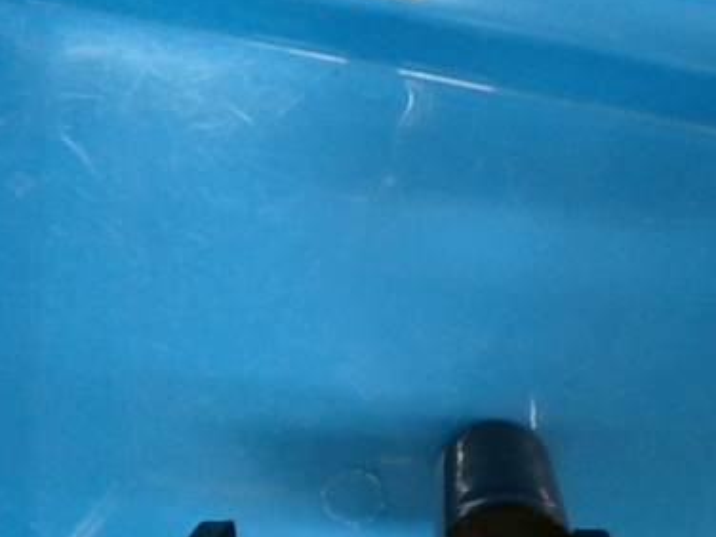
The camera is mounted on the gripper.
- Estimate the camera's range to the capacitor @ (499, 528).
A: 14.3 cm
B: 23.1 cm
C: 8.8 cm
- A
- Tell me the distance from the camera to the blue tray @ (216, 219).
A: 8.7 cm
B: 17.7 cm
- B
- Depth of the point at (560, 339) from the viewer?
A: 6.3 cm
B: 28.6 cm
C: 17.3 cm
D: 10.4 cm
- C
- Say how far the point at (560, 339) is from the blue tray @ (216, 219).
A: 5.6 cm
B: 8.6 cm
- B
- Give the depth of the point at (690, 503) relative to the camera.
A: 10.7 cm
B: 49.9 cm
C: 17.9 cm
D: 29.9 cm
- C
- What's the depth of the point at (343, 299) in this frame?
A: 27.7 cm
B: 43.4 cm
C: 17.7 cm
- C
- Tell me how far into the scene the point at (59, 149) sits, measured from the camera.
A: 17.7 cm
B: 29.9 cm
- A
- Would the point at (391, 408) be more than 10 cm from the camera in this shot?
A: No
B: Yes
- B
